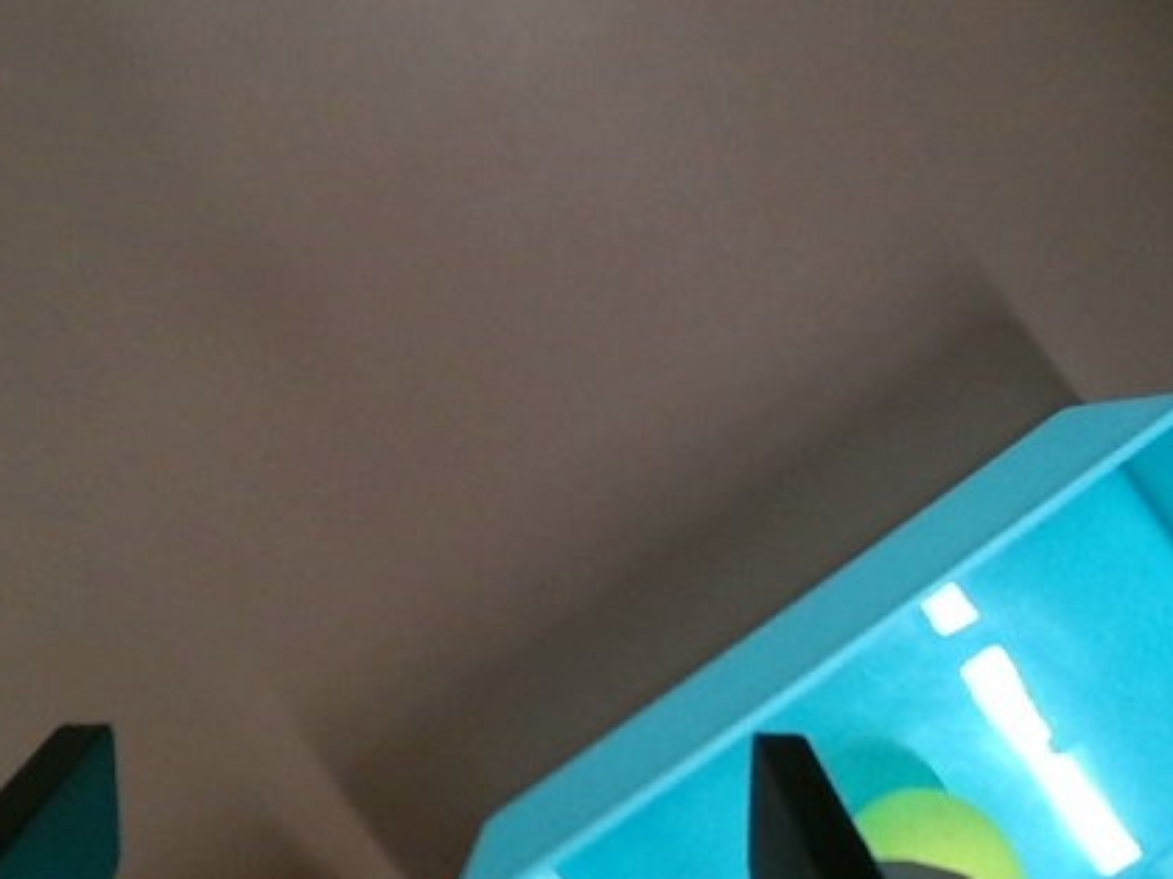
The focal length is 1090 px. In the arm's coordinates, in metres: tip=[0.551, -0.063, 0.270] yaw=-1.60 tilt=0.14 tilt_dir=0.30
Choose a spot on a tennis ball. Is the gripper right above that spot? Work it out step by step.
Tennis ball: pixel (928, 827)
Going straight down, the gripper lands at: (511, 519)
Gap right in the picture ≈ 0.156 m
Gap up in the picture ≈ -0.113 m
Picture right, in the arm's axes = (cos(yaw), sin(yaw)) = (cos(-1.60), sin(-1.60)) = (-0.029, -1.000)
Picture up, in the arm's axes = (-sin(yaw), cos(yaw)) = (1.000, -0.029)
Move = gap right * picture right + gap up * picture up = 0.156 * (-0.029, -1.000) + (-0.113) * (1.000, -0.029) = (-0.118, -0.153) m
New position = tip + move = (0.551, -0.063) + (-0.118, -0.153) = (0.433, -0.216) m
Distance to move = sqrt((-0.118)^2 + (-0.153)^2) = 0.193 m
Lined up (within 0.02 m)? 0.193 >= 0.02, so no
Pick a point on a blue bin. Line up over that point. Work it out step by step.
Blue bin: pixel (1132, 639)
Going straight down, the gripper lands at: (511, 519)
Gap right in the picture ≈ 0.247 m
Gap up in the picture ≈ -0.050 m
Picture right, in the arm's axes = (cos(yaw), sin(yaw)) = (cos(-1.60), sin(-1.60)) = (-0.029, -1.000)
Picture up, in the arm's axes = (-sin(yaw), cos(yaw)) = (1.000, -0.029)
Move = gap right * picture right + gap up * picture up = 0.247 * (-0.029, -1.000) + (-0.050) * (1.000, -0.029) = (-0.057, -0.246) m
New position = tip + move = (0.551, -0.063) + (-0.057, -0.246) = (0.494, -0.309) m
Distance to move = sqrt((-0.057)^2 + (-0.246)^2) = 0.253 m
Already lined up (within 0.02 m)? 0.253 >= 0.02, so no
